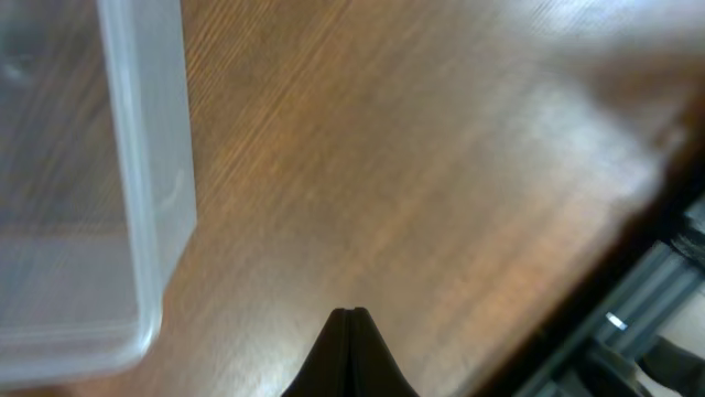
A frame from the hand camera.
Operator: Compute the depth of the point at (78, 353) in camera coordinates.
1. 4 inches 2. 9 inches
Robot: 2
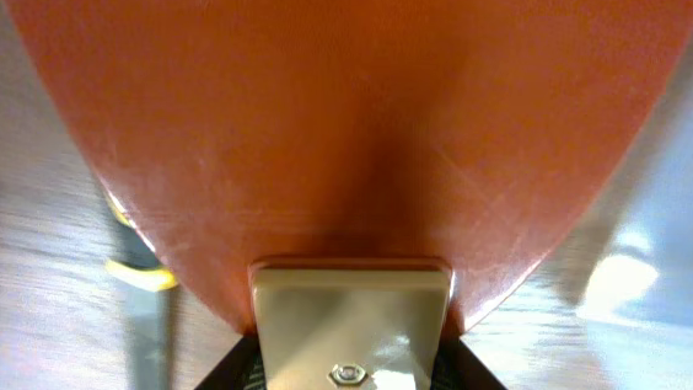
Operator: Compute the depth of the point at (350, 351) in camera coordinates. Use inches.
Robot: 3 inches
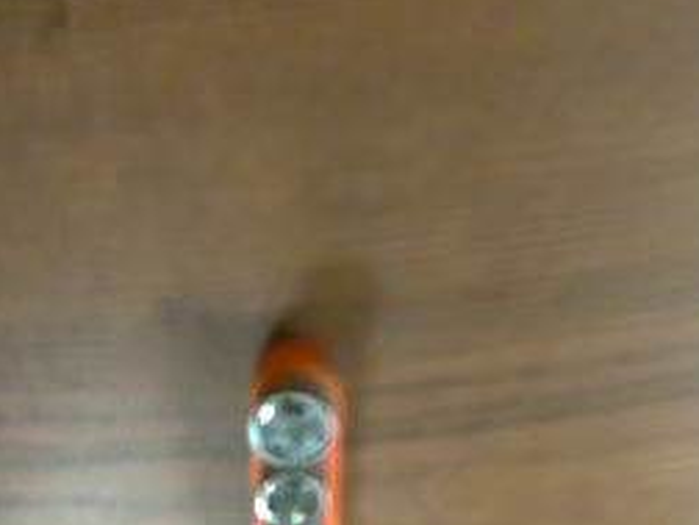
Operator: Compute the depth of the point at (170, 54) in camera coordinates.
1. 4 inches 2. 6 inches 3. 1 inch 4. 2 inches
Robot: 2
